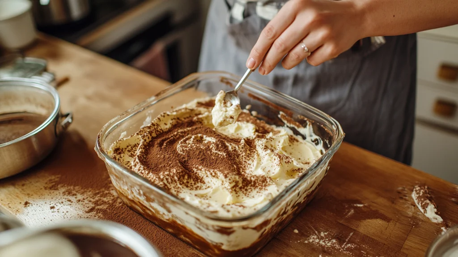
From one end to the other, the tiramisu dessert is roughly 8.8 inches.
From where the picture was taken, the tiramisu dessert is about 22.7 inches away.
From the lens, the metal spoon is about 24.5 inches away.
